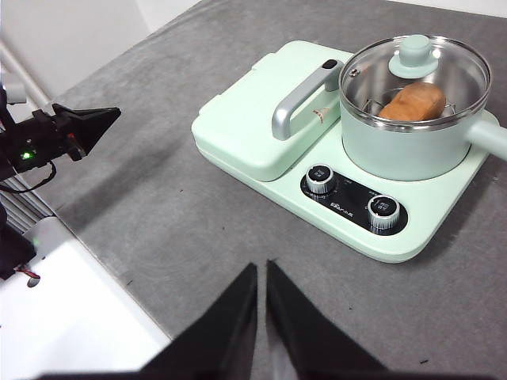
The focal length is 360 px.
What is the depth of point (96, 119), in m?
0.488
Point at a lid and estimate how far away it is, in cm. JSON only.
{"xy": [391, 63], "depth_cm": 39.1}
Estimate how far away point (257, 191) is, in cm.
49.9
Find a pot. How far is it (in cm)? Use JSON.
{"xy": [402, 150], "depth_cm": 38.6}
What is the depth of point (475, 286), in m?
0.389
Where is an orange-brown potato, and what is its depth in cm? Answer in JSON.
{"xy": [420, 102], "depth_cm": 38.4}
